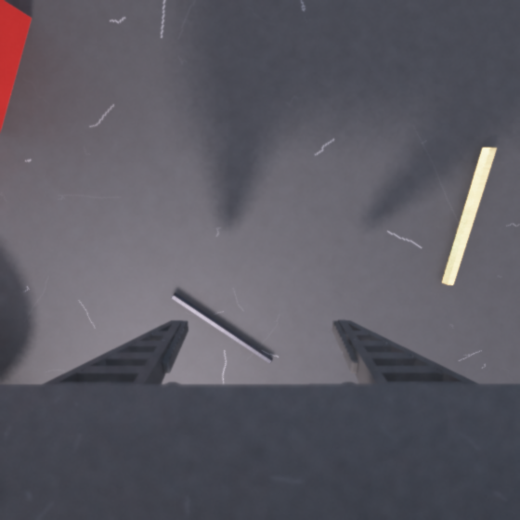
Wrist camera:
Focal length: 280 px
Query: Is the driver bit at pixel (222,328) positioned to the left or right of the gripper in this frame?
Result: left
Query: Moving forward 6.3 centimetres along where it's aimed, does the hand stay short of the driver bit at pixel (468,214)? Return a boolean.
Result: false
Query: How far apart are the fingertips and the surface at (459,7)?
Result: 13.8 centimetres
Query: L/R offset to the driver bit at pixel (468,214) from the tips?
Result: 9.1 centimetres right
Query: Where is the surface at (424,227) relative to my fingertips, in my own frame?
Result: 7.6 centimetres right, 3.1 centimetres up and 3.3 centimetres forward
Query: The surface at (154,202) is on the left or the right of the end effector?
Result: left
